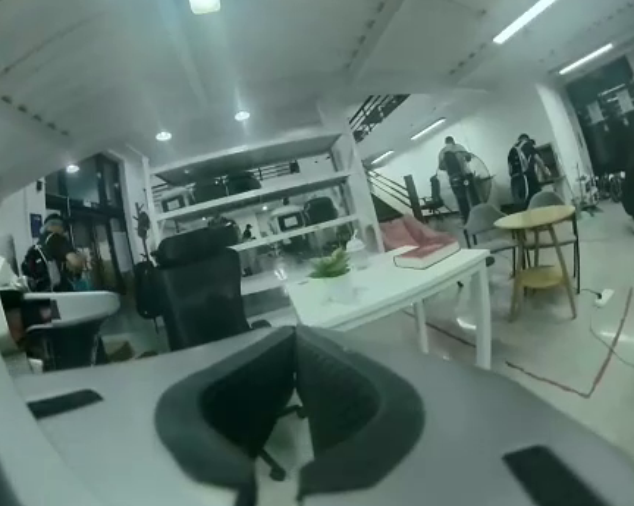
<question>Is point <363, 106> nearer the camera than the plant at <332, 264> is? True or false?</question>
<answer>false</answer>
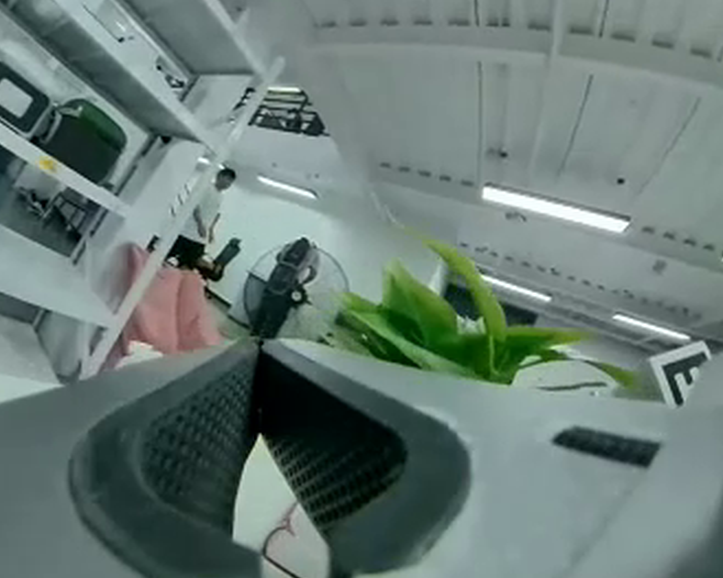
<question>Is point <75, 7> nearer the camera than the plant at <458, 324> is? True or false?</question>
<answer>false</answer>
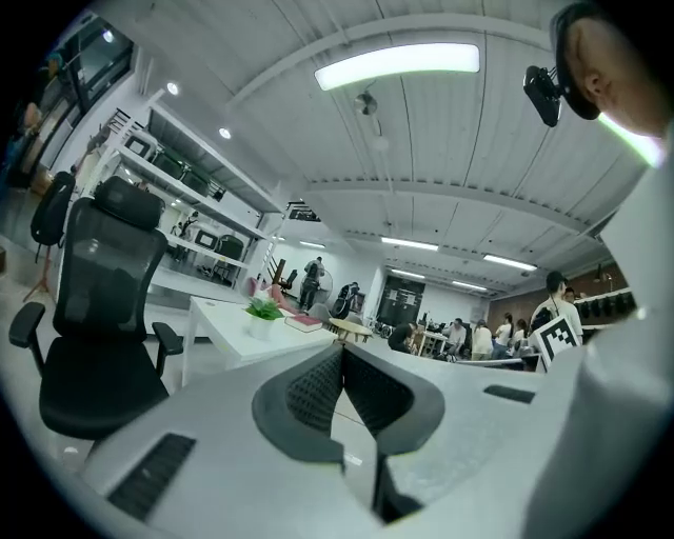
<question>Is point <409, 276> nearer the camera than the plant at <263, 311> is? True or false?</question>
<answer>false</answer>
